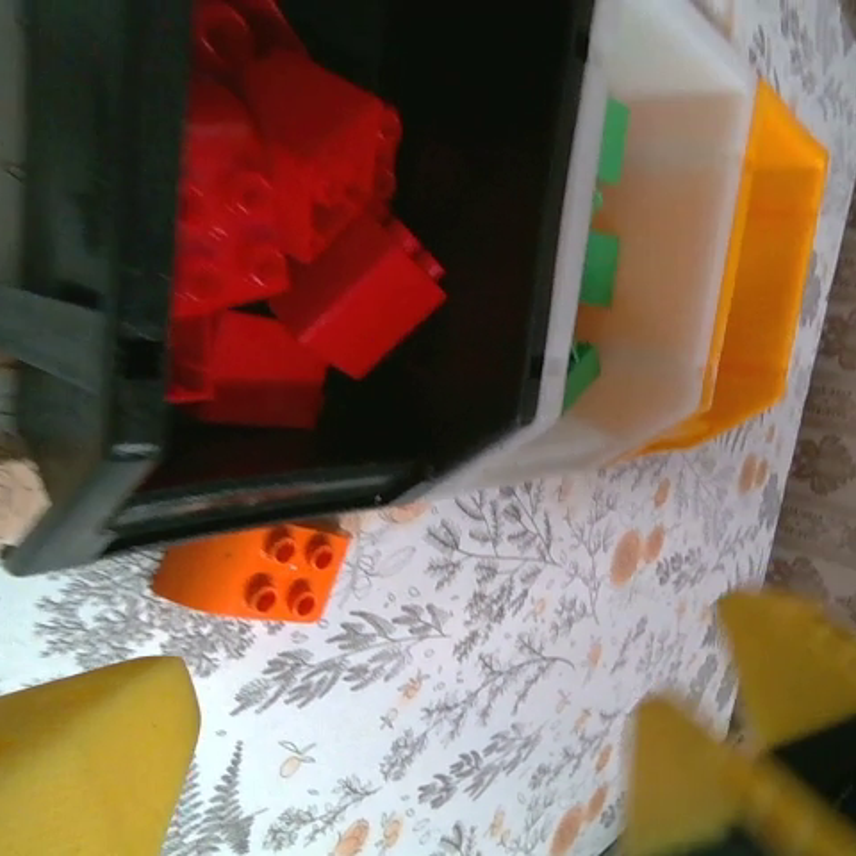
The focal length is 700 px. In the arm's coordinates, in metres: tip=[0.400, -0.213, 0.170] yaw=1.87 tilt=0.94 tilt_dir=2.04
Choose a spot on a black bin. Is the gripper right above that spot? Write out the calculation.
Black bin: pixel (72, 357)
Going straight down, the gripper lands at: (155, 501)
Offset right in the image: about -0.017 m
Offset up in the image: about 0.038 m
Image right, in the arm's axes = (cos(yaw), sin(yaw)) = (cos(1.87), sin(1.87)) = (-0.295, 0.956)
Image up, in the arm's axes = (-sin(yaw), cos(yaw)) = (-0.956, -0.295)
Move = offset right * image right + offset up * image up = -0.017 * (-0.295, 0.956) + 0.038 * (-0.956, -0.295) = (-0.031, -0.027) m
New position = tip + move = (0.400, -0.213) + (-0.031, -0.027) = (0.369, -0.240) m
Distance to move = sqrt((-0.031)^2 + (-0.027)^2) = 0.041 m
Lined up (within 0.02 m)? 0.041 >= 0.02, so no
